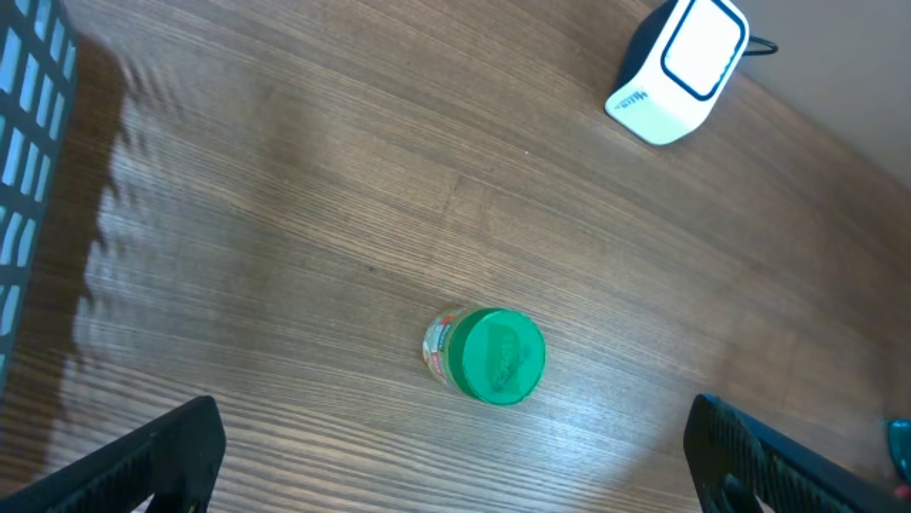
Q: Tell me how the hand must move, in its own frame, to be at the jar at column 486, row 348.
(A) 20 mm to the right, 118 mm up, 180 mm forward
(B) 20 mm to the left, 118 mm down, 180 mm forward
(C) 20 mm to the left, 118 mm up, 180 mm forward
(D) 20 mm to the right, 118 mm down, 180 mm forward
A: (D)
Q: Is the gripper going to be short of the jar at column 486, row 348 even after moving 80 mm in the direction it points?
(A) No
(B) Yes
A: (B)
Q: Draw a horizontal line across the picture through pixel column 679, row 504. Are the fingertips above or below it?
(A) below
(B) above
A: (B)
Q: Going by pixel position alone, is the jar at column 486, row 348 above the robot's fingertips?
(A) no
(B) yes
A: (B)
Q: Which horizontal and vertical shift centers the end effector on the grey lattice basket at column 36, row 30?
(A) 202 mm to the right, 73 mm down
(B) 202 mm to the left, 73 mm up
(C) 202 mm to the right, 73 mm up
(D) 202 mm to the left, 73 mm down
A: (B)
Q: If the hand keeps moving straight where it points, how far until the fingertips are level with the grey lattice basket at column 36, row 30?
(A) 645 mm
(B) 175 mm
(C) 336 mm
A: (B)
